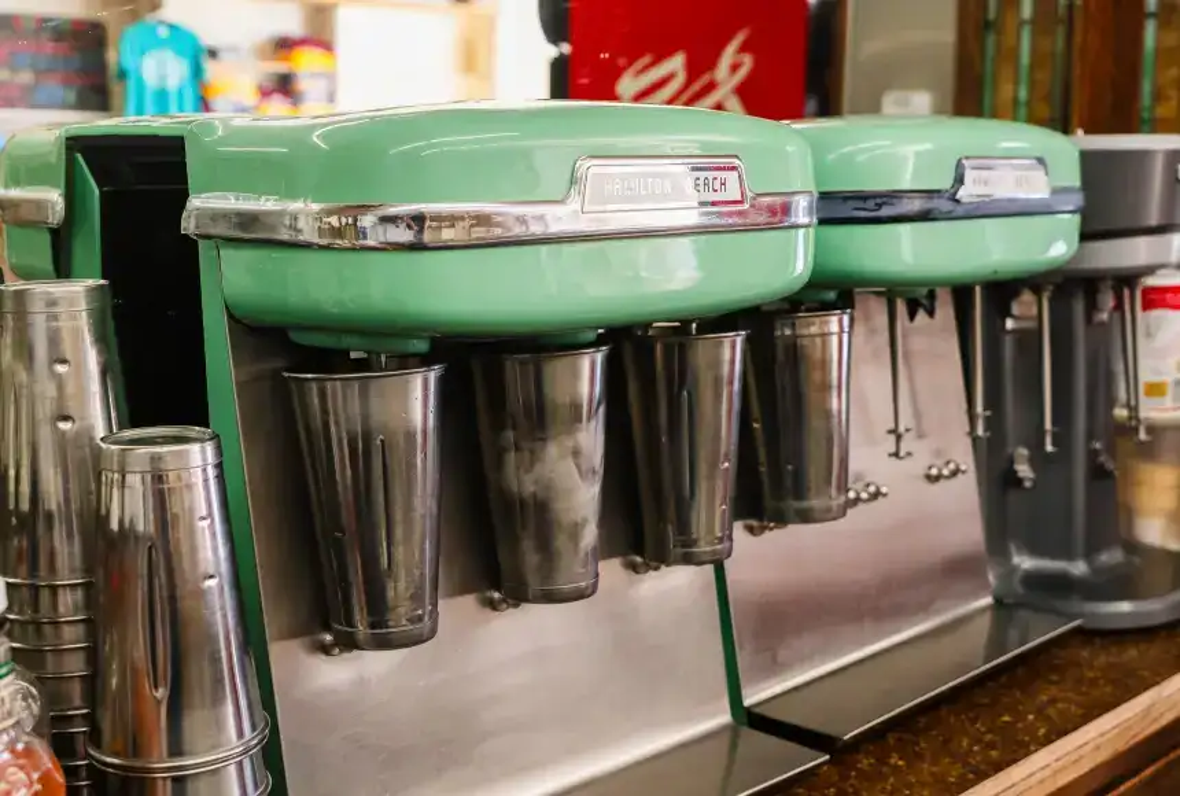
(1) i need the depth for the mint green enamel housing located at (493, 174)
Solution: 0.978 meters
